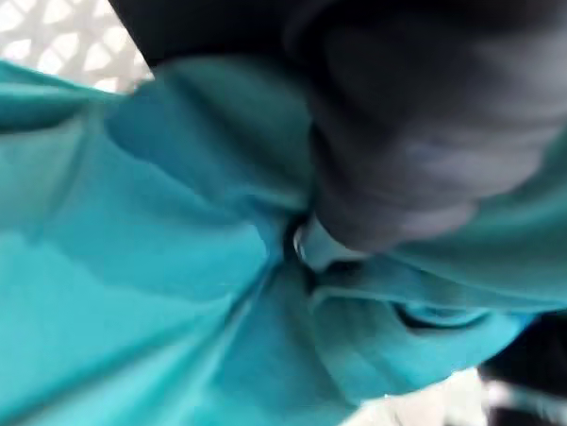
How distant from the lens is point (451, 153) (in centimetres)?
6.2

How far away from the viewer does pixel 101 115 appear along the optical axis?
132mm

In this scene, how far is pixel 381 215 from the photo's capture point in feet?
0.267

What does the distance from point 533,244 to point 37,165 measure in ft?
0.614

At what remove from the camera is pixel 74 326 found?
12.0 centimetres

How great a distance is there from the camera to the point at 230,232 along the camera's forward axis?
0.128 meters

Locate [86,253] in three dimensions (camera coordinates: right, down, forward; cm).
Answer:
(-8.5, 1.8, 13.0)

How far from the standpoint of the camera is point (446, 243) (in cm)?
9.3

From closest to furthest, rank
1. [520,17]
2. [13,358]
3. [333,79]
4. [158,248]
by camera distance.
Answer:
[520,17] < [333,79] < [13,358] < [158,248]

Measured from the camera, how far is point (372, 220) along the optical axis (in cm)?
8.4

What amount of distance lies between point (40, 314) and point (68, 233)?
0.035m

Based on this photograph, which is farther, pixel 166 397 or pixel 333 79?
pixel 166 397

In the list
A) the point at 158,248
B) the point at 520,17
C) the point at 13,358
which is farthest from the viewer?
the point at 158,248

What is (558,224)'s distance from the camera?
0.077m

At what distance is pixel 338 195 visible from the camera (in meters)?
0.082

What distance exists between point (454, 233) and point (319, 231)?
0.042 meters

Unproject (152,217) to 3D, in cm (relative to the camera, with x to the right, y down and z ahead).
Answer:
(-5.7, 0.2, 13.0)

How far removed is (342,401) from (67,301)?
119 mm

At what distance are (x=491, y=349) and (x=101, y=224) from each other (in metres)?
0.175

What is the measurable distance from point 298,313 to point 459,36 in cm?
11.1

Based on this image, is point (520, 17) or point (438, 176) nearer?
point (520, 17)

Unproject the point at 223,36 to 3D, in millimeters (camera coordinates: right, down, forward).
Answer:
(-19, -57, 98)

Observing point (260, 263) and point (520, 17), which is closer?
point (520, 17)
